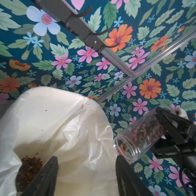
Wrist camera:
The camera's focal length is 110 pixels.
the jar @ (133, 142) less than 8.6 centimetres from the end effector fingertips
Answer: No
